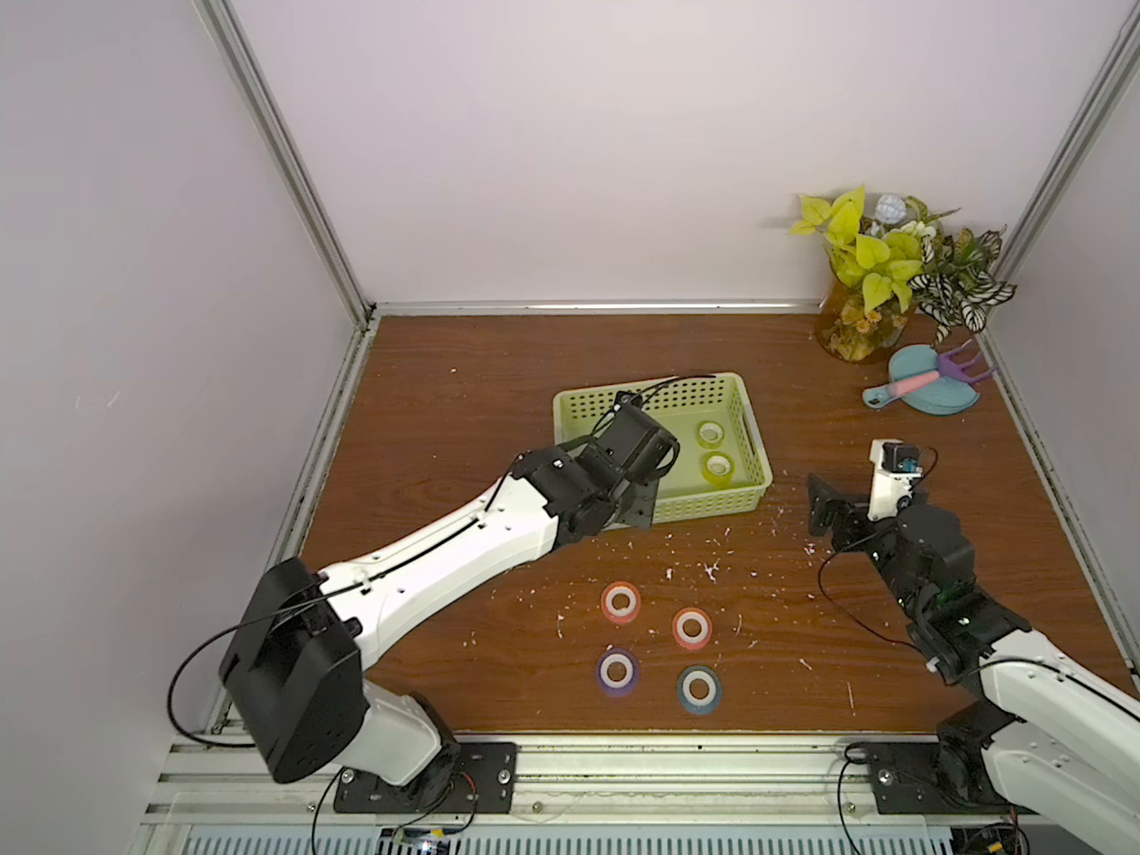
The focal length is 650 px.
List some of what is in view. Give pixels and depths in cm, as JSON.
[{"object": "blue tape roll", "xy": [699, 686], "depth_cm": 81.0}, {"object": "pink purple toy rake", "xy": [947, 368], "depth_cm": 113.3}, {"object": "amber vase with flowers", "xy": [857, 332], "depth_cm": 109.9}, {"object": "green leafy plant", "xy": [945, 277], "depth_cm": 91.0}]
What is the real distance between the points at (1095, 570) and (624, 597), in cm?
69.4
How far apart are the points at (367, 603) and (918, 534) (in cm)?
49.6
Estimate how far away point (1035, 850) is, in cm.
69.1
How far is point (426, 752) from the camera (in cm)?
62.6
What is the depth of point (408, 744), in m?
0.603
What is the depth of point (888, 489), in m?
0.740
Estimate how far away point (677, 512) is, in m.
0.928
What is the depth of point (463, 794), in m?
0.741
